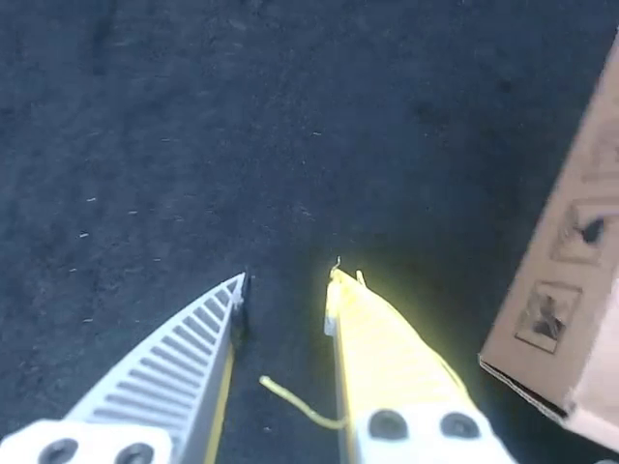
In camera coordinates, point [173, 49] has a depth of 16.5cm.
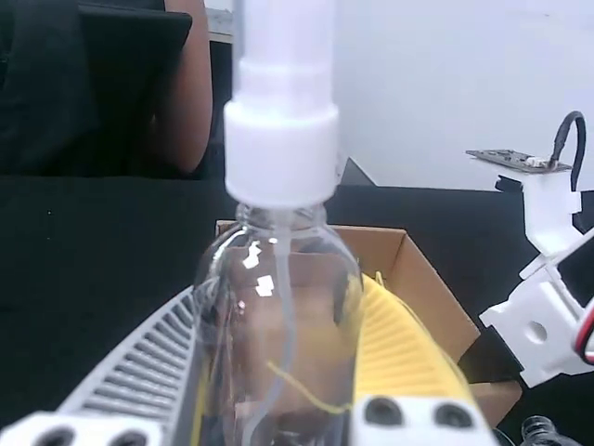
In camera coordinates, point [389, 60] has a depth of 122.1cm.
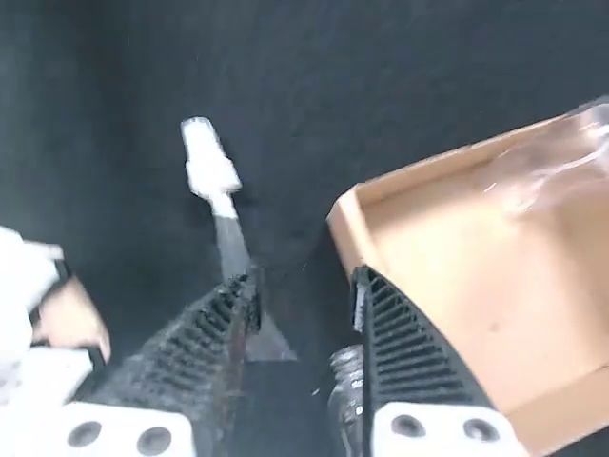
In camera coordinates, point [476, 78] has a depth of 29.3cm.
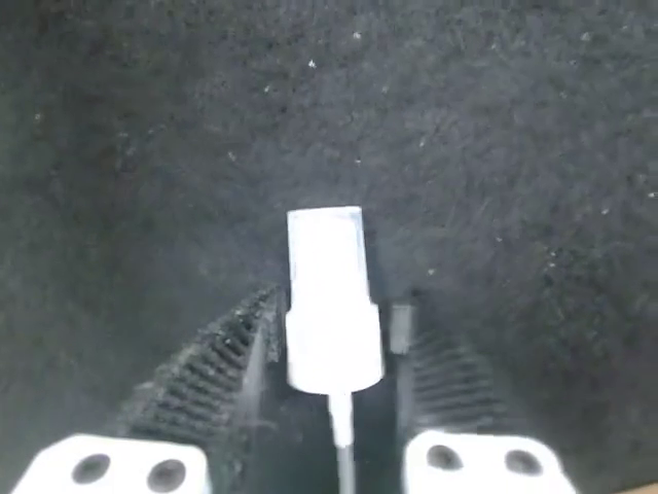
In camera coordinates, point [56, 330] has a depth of 12.3cm.
